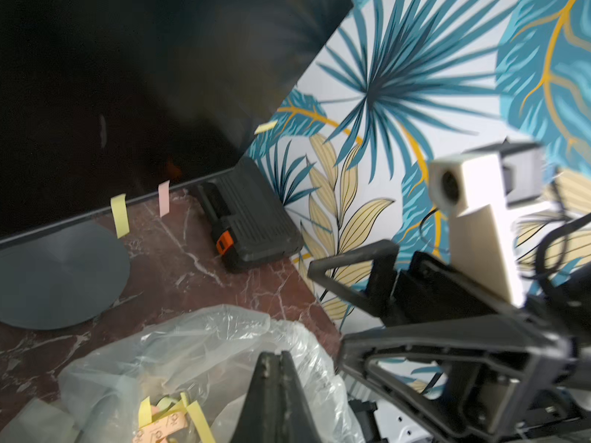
Work out how far point <34, 174> is from point <92, 212>. I need it in meters. Round it. Leave out the unit.
Answer:
0.11
I'd like the distance from the camera to point <103, 16>. I need it in meters. Round it. Leave out the unit.
Answer:
0.15
How far does the camera sit from point <92, 212>? I need it in meters. Round it. Leave out the unit.
Answer:
0.29
Please tell me the depth of point <204, 75> as seen from the camera. I need it in meters. Round it. Leave out the unit.
Answer:
0.25
Which has the larger depth value, point <71, 117> or point <69, 380>?
Answer:
point <71, 117>
Is point <339, 202> less than 1 m from the camera?
Answer:
Yes
How much is the distance from point <339, 202> to point <69, 380>? I need it in meters. Round it. Leave out the unit.
Answer:
0.69
